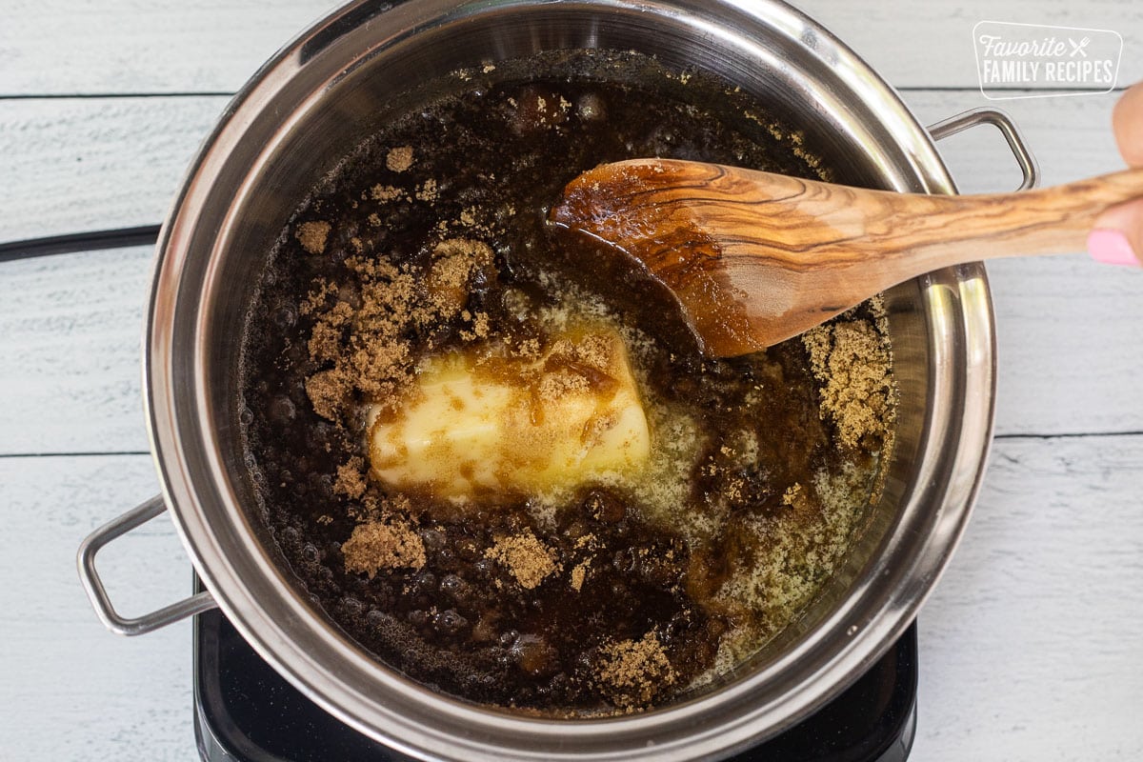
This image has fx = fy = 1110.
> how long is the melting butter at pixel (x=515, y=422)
It comes to about 8.6 cm.
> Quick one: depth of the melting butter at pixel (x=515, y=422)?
Its depth is about 34.8 cm.
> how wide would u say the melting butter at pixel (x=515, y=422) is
I'd say 4.5 cm.
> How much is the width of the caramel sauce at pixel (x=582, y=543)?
Best guess: 20.1 cm.
